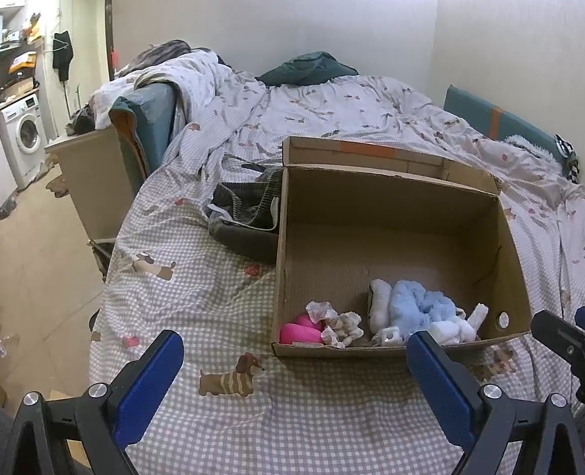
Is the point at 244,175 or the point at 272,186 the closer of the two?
the point at 272,186

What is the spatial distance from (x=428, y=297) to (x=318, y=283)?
135 millimetres

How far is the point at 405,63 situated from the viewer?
146.7cm

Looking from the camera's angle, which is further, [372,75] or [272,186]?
[372,75]

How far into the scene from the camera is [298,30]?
51.32 inches

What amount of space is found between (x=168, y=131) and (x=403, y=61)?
162.3 centimetres

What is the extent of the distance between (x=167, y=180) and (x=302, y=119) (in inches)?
25.38

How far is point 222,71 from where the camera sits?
1.171 metres

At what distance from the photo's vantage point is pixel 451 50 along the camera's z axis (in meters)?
1.256

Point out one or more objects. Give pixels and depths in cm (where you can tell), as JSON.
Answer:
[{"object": "open cardboard box", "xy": [387, 203], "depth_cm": 32.7}, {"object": "checked bedspread", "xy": [298, 418], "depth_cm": 21.8}, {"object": "dark green pillow", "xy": [307, 69], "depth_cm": 129.2}, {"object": "wooden cabinet", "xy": [97, 181], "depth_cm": 71.5}, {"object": "dark grey garment", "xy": [249, 216]}, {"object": "washing machine", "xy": [27, 134]}]

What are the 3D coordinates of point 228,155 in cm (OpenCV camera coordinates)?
(-15.1, -19.4, 62.0)

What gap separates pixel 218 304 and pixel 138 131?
1.280 ft

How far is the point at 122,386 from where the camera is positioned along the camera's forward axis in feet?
0.213

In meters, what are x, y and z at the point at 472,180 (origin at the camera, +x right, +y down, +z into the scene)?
(0.280, -0.093, 0.358)

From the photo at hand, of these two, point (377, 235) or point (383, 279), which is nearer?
point (383, 279)

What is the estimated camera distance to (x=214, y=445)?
0.181 m

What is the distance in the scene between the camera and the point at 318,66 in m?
1.304

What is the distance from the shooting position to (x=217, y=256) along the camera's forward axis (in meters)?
0.378
